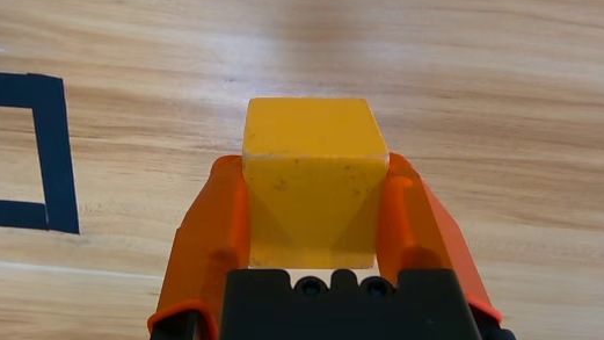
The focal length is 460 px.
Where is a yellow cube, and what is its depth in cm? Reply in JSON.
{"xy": [313, 152], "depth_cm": 12.4}
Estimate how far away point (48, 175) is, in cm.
27.4
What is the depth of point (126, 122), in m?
0.259
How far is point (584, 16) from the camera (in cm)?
22.8
